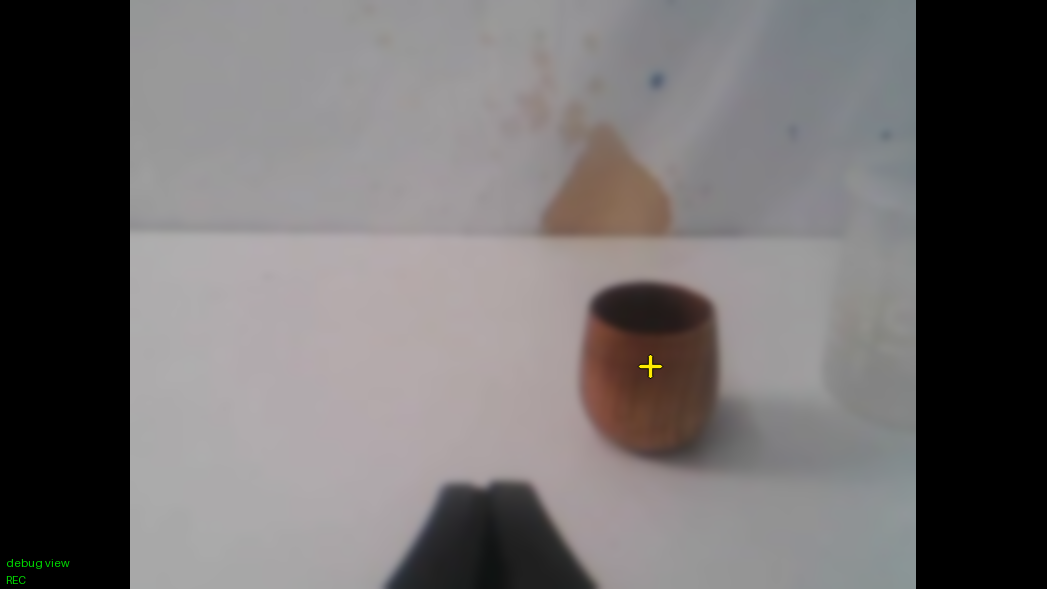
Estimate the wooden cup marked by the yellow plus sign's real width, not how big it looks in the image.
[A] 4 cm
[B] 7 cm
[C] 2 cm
[B] 7 cm
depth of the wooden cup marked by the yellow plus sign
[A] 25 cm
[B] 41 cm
[B] 41 cm
